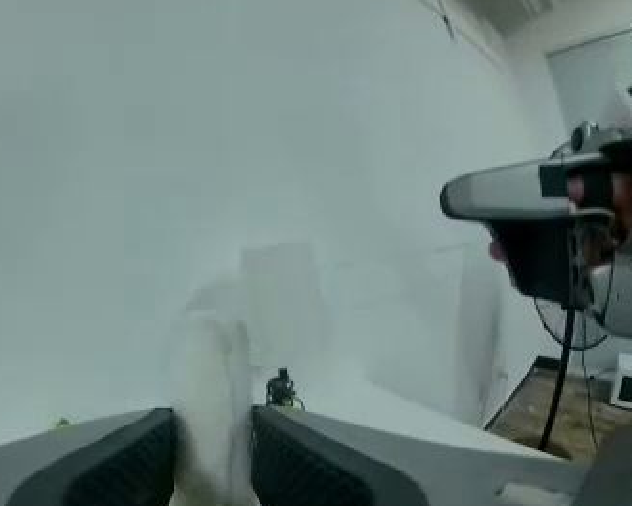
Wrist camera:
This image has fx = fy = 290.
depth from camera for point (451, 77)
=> About 121 cm.
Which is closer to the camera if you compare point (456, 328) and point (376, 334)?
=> Point (376, 334).
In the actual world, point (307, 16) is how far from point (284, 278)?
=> About 72 cm.
